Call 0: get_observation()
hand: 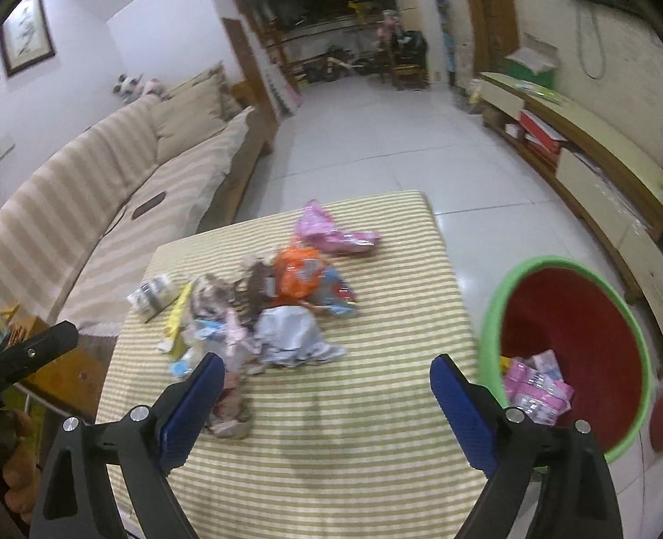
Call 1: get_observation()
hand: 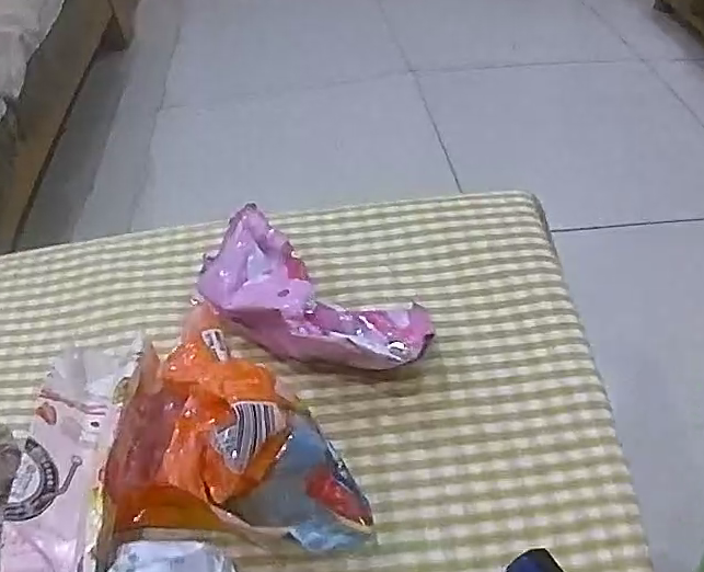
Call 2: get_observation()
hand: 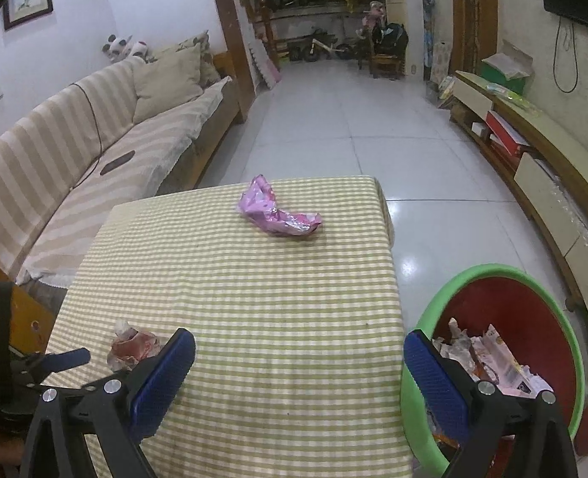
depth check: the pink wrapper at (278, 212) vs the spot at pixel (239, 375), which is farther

the pink wrapper at (278, 212)

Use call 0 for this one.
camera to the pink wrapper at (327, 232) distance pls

353mm

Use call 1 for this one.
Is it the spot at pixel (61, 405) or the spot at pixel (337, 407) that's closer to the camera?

the spot at pixel (61, 405)

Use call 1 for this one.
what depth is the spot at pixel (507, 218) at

405mm

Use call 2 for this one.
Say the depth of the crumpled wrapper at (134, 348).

211mm

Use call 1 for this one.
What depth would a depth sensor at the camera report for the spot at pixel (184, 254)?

403mm

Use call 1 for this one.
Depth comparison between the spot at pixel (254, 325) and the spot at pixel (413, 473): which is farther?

the spot at pixel (254, 325)

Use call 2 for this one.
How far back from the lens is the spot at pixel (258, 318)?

267mm

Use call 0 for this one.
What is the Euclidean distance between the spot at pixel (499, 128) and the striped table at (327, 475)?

1879mm

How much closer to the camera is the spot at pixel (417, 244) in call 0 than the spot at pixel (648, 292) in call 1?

603mm

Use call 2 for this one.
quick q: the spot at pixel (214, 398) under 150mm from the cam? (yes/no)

no

